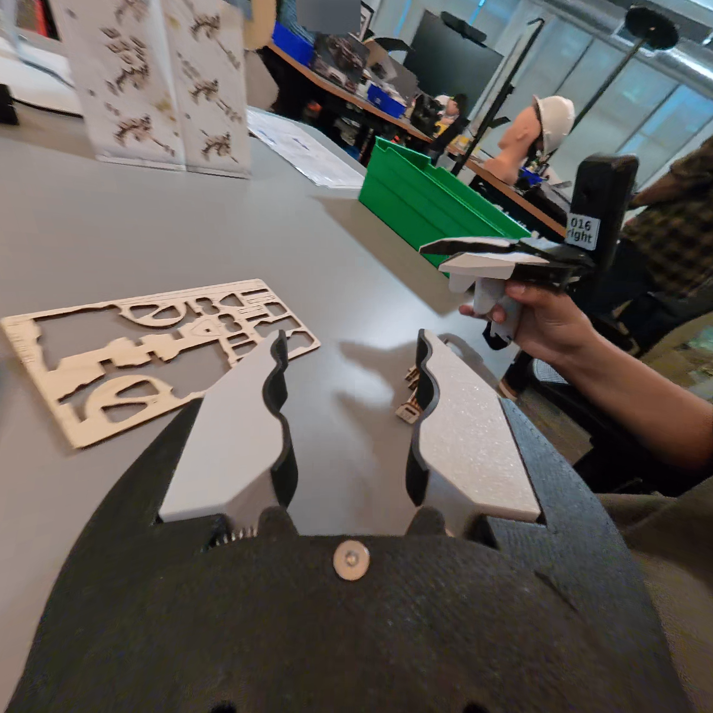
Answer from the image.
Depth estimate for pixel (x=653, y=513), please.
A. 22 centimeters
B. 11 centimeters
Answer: A
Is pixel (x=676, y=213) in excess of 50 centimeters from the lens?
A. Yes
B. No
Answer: A
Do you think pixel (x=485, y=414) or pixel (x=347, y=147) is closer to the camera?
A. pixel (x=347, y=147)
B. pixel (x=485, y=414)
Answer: B
